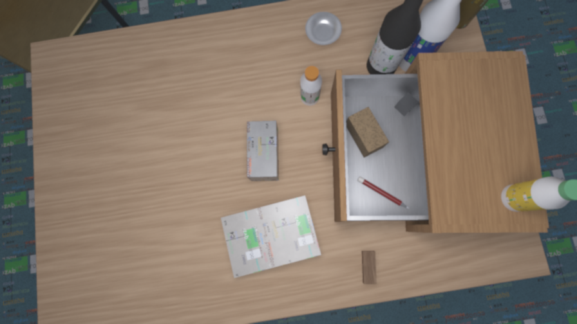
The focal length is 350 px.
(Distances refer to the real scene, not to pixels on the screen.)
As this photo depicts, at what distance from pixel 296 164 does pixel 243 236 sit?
8.37 inches

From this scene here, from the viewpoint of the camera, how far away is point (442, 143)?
68.5cm

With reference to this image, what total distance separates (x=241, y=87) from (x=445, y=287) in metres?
0.675

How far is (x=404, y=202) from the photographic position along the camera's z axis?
2.675 ft

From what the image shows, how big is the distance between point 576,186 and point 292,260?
0.523 meters

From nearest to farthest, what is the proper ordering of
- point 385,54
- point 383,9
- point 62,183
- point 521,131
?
point 521,131 → point 385,54 → point 62,183 → point 383,9

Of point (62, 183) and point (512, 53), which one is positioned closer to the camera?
point (512, 53)

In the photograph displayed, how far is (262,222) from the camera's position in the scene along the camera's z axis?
0.801 meters

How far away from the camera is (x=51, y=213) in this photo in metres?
0.856

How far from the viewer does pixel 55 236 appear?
845 mm

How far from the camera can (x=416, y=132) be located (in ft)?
2.769

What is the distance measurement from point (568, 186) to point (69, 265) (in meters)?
0.998

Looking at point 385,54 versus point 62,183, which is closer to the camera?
point 385,54

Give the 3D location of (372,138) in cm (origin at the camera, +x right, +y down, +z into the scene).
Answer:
(18.5, -5.2, 78.2)

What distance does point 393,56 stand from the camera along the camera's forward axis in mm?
769

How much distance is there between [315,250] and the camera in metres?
0.787

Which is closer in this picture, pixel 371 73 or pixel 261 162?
pixel 261 162

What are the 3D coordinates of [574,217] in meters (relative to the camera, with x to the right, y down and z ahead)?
(1.338, 0.260, 1.657)

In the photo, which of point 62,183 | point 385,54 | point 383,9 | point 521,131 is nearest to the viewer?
point 521,131

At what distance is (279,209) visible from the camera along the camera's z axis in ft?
2.643

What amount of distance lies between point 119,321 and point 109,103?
526mm

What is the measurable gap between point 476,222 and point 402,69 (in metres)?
0.423

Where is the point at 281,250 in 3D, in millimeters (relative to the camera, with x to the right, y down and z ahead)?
(-15, 197, 789)
